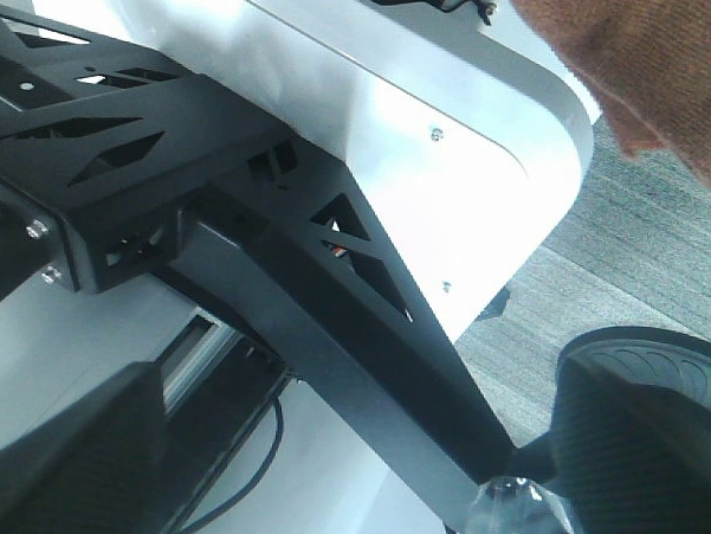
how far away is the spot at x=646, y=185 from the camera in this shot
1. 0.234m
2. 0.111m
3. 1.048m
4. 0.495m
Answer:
3
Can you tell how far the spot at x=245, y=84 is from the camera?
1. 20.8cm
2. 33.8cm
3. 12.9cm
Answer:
2
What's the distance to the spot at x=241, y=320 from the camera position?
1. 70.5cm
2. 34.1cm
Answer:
2
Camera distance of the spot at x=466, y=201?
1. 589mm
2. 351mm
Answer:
2
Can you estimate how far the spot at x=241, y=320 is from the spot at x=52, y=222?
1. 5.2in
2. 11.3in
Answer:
1
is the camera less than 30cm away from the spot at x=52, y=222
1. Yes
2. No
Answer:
1
